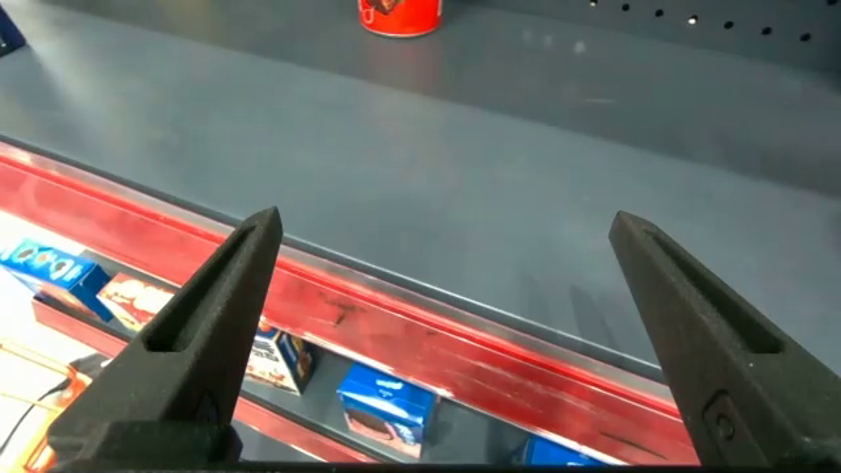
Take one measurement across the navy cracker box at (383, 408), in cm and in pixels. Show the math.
True size: about 8.9 cm
Edges: (339, 390), (427, 426)
Apparent size = sqrt((427 - 339)^2 + (426 - 390)^2) = 95 px
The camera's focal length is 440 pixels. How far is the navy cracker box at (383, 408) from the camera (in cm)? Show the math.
Distance from the camera = focal length * true size / apparent size = 440 * 8.9 / 95 = 41.2 cm
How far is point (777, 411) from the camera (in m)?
0.066
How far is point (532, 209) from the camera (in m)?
0.202
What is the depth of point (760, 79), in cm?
28.4
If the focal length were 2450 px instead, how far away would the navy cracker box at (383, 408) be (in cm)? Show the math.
Distance from the camera = focal length * true size / apparent size = 2450 * 8.9 / 95 = 229.5 cm
